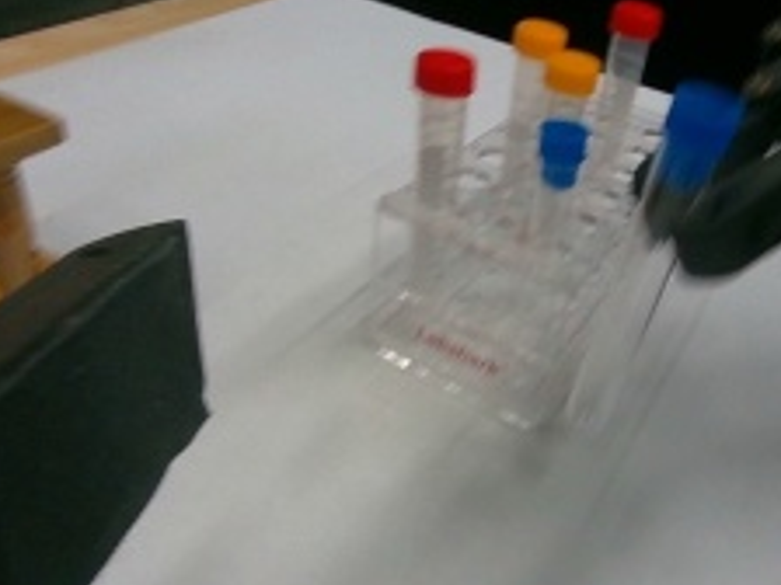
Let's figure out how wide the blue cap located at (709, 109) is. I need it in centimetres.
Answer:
1.4
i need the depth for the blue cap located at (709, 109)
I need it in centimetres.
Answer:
17.0
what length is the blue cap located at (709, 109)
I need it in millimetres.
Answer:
26
